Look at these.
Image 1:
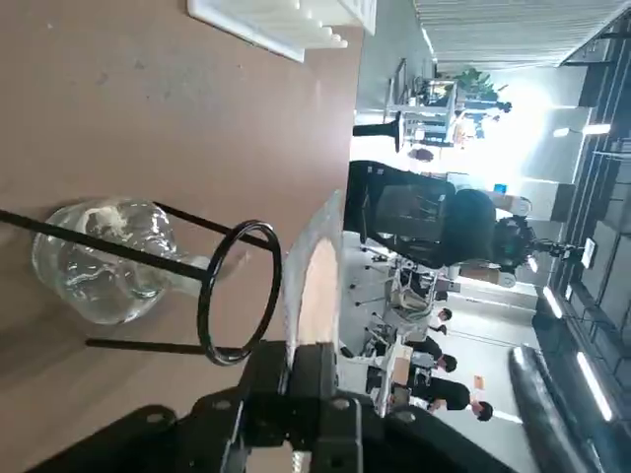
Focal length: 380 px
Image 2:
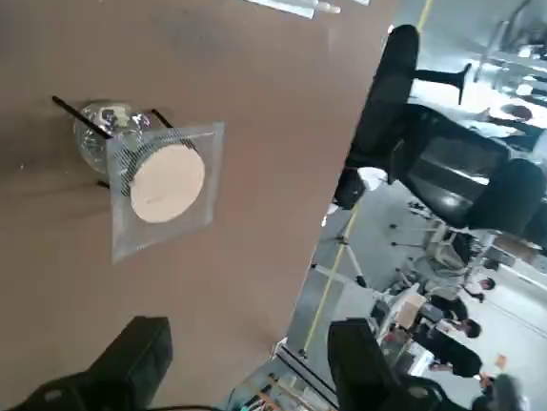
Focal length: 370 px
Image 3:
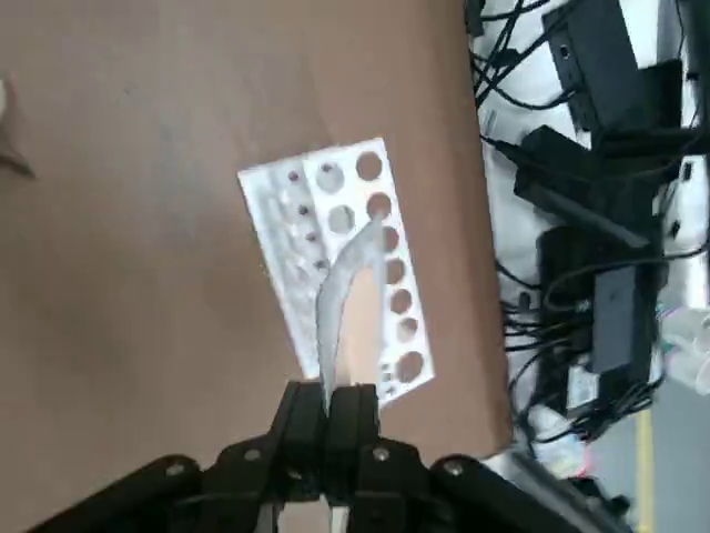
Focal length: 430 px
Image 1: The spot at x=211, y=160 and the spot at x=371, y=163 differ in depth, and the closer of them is the spot at x=211, y=160.
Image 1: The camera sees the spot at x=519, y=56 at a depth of 218.6 in.
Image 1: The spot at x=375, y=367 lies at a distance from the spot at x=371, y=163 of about 55.7 in.
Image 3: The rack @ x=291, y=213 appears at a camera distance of 15.9 in.
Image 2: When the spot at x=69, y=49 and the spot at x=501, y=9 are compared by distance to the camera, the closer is the spot at x=69, y=49.
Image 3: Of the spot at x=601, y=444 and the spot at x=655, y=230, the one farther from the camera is the spot at x=601, y=444.
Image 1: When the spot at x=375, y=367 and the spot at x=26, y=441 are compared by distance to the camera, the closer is the spot at x=26, y=441.
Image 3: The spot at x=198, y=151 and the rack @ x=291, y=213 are 3.8 in apart.
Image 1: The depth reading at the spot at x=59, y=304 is 9.5 in.
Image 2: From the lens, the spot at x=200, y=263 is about 26.2 in away.
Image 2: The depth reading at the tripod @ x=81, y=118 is 14.0 in.
